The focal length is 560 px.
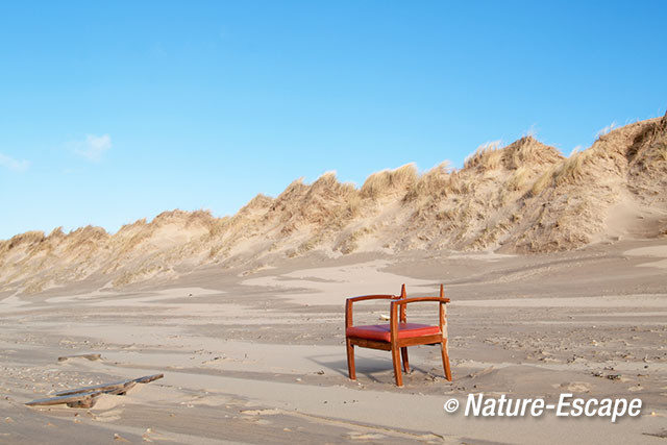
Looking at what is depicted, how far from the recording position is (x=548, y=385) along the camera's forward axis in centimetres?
454

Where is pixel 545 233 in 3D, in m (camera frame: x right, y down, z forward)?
(6.55, 0.35, 17.23)

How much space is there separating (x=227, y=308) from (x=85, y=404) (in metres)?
10.0

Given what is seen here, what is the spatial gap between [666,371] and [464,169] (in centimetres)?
2024

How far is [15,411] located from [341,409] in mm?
2391

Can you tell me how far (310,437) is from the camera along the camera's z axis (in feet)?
11.4

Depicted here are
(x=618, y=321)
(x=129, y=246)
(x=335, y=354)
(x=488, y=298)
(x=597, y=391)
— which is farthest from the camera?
(x=129, y=246)

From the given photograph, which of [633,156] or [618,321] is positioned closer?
[618,321]

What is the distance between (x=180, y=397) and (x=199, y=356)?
258cm

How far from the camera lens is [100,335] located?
10.3 m

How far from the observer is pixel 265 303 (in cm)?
1446

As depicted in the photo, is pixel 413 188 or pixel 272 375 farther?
pixel 413 188

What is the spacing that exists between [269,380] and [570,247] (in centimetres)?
1329

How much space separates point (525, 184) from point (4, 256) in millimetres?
52341

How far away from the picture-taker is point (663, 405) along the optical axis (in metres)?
3.73

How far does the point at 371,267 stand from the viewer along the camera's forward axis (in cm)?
1875

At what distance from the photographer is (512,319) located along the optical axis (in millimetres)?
9164

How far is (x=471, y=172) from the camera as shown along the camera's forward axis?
77.7 feet

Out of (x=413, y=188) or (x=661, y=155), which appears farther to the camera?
(x=413, y=188)

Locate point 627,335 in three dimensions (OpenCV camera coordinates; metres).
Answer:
(3.66, 1.40, 6.93)

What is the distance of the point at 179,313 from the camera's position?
1393 centimetres

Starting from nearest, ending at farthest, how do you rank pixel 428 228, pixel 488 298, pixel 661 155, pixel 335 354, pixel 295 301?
1. pixel 335 354
2. pixel 488 298
3. pixel 295 301
4. pixel 661 155
5. pixel 428 228

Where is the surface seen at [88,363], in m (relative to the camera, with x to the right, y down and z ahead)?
(-3.01, 1.72, 6.83)
